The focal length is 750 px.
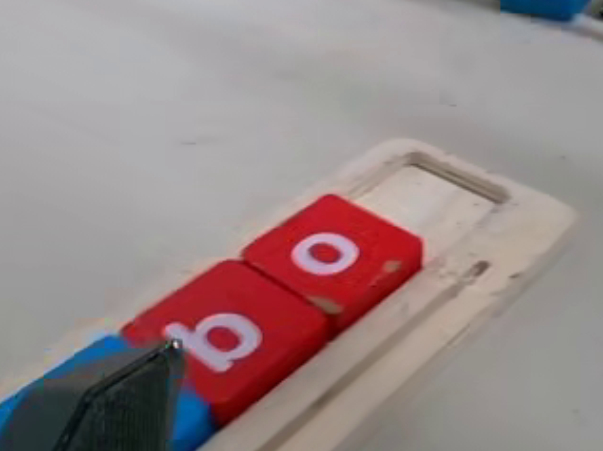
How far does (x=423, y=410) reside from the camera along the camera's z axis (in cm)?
14.6

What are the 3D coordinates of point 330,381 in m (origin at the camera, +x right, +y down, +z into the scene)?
(0.006, 0.031, 0.149)

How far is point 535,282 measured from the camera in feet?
0.567

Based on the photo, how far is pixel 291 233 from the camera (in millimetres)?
177

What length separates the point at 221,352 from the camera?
0.148m

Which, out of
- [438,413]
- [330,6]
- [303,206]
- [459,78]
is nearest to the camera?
[438,413]

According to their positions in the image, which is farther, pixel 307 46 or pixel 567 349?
pixel 307 46

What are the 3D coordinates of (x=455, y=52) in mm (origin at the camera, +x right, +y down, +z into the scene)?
(55, -61, 269)

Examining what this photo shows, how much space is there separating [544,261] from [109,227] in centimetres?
11.0

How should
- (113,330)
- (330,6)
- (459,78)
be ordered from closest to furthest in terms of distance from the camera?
1. (113,330)
2. (459,78)
3. (330,6)

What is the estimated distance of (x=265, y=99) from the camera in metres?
0.245

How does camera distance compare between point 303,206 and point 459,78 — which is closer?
point 303,206

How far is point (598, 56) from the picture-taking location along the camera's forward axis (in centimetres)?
26.3

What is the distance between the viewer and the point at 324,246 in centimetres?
17.3

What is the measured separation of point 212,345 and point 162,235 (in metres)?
0.053

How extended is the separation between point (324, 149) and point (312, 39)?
2.86 inches

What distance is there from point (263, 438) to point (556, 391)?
0.198ft

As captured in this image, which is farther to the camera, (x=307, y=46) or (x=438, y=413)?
(x=307, y=46)

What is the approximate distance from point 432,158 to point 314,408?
0.094 m

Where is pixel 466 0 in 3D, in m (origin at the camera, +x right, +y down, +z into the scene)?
(0.066, -0.089, 0.302)

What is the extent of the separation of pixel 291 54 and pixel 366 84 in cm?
3.3

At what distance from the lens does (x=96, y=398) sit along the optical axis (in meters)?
0.078

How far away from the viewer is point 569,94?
242 millimetres
